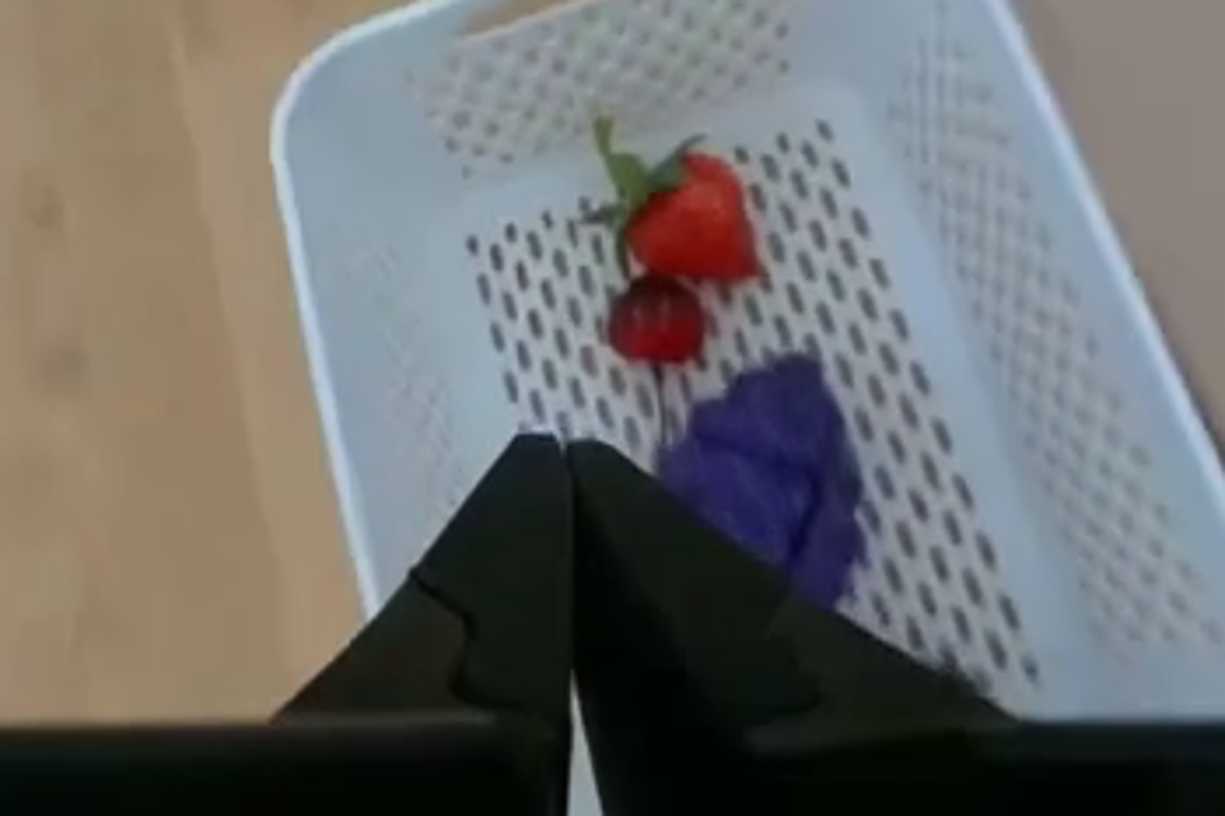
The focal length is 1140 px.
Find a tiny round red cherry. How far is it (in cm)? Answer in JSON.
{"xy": [663, 320], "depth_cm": 27.6}
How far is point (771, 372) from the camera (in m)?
0.24
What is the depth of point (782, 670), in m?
0.06
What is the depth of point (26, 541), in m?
0.32
